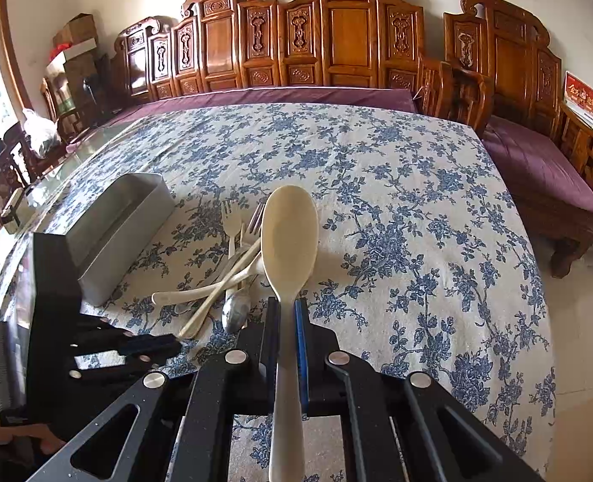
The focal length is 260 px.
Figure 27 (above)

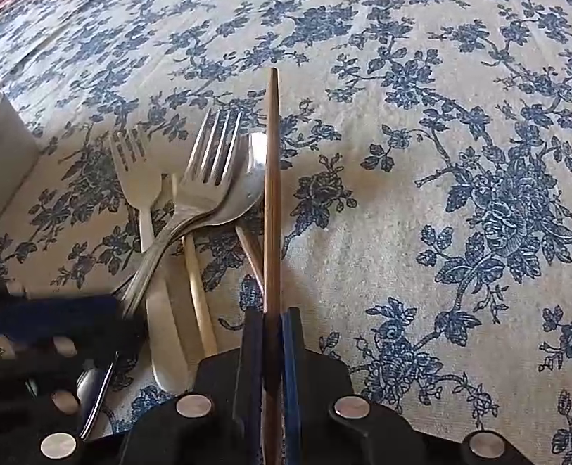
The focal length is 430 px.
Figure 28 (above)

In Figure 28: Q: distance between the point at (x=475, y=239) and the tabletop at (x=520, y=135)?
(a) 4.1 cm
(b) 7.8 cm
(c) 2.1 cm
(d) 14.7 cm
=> b
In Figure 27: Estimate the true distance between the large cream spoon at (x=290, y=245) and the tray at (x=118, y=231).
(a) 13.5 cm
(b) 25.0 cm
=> b
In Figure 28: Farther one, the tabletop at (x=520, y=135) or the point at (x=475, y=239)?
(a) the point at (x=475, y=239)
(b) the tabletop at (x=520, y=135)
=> b
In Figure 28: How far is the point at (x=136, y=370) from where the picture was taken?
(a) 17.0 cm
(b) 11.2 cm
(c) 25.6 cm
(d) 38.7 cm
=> a
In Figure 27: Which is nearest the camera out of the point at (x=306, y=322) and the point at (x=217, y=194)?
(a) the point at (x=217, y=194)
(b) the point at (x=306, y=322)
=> b
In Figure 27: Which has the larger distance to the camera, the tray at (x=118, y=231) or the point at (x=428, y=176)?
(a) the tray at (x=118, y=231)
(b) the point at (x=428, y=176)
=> b
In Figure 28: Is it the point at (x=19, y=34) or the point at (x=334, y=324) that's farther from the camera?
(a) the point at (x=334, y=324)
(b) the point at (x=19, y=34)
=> b
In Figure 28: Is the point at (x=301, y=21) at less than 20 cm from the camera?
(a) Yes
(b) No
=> b
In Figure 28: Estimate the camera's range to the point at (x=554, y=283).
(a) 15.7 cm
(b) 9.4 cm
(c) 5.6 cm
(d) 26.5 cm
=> a
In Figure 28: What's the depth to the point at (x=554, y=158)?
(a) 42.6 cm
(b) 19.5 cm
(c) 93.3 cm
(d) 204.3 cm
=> b
